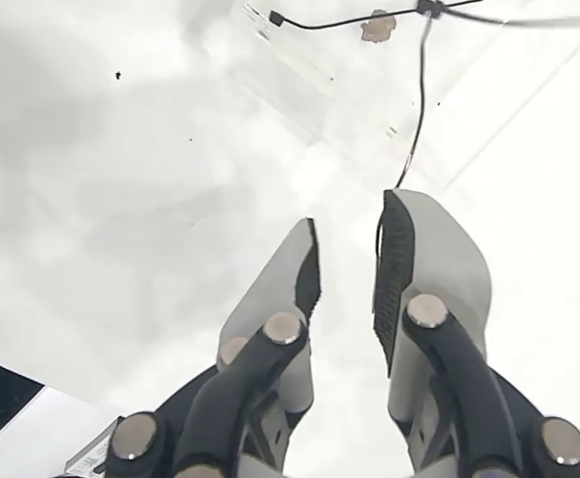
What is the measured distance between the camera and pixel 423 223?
10.3 centimetres

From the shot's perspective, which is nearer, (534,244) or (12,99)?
(12,99)

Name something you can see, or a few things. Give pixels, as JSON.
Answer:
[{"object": "black zip tie", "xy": [422, 90]}]

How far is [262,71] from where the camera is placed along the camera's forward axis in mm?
153

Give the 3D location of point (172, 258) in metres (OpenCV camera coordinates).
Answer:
(-0.055, 0.009, 0.200)

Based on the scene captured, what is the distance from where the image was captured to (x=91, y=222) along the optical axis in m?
0.18

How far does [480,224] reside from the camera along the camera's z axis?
0.699ft

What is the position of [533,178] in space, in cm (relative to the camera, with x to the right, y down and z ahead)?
(12.7, -3.0, 19.8)

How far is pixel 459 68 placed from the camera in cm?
15.9

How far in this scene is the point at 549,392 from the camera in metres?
0.34

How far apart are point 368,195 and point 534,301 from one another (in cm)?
15.8

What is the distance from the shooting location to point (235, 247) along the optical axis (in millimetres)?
201

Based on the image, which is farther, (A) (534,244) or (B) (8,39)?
(A) (534,244)

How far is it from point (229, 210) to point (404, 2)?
0.11 metres

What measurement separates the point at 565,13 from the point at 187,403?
0.20m

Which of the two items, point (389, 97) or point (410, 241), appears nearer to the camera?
point (410, 241)

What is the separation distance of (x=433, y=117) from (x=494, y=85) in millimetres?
32

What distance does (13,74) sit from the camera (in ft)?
0.48
